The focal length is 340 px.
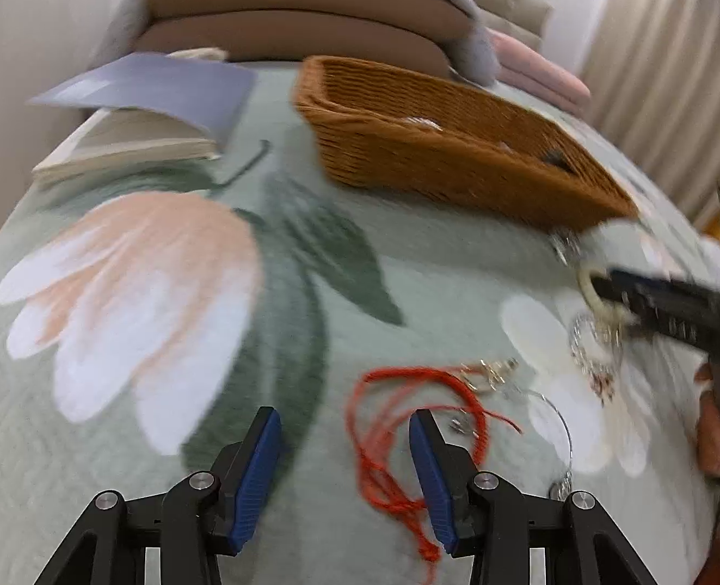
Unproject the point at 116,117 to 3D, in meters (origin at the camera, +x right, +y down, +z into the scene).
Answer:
(-0.237, -0.184, 0.236)

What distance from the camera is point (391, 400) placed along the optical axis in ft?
0.427

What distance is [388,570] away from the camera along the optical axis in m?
0.085

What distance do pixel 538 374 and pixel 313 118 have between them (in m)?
0.178

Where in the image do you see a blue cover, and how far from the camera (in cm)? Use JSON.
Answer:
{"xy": [157, 85], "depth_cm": 22.1}

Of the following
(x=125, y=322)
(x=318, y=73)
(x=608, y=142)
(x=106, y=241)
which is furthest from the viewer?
(x=608, y=142)

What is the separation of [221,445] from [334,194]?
6.51 inches

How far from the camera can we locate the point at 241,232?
173 mm

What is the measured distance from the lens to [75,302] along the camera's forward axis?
0.403 feet

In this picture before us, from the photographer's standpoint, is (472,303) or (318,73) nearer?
(472,303)

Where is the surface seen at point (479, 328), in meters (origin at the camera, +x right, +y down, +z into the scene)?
(0.062, 0.018, 0.165)

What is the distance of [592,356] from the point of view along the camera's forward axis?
174mm

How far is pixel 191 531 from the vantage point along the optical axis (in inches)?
1.97

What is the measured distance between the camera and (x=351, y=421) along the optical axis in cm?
12.1

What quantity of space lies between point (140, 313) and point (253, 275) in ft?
0.189

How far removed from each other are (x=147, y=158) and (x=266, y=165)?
98mm

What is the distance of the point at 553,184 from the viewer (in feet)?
0.612

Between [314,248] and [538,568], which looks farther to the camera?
[314,248]

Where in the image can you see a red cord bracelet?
(388, 447)
